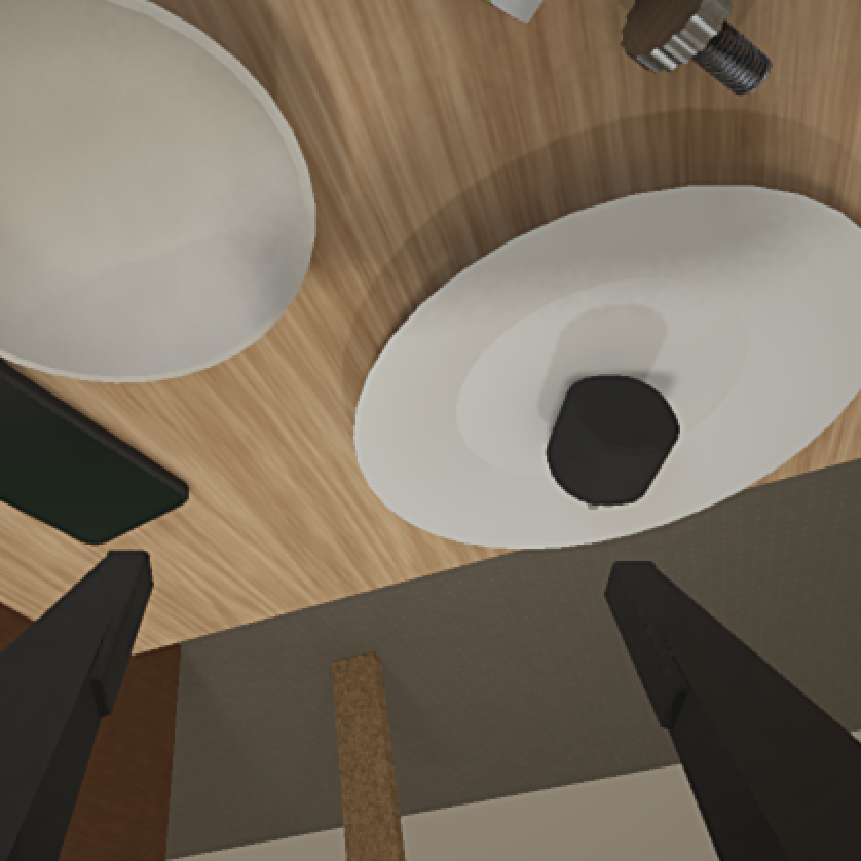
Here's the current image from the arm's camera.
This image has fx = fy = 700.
Tell me how much farther the gripper must advance to line up with the plug located at (611, 440). I need it in centimeters. Answer: 12.0 cm
in gripper-cam coordinates, is the bowl located at (72, 177) an up move or a down move? Answer: up
how much do we shift the wrist sideways to center the fingers on the plug located at (611, 440)
I need it in centimeters. Answer: right by 9.9 cm
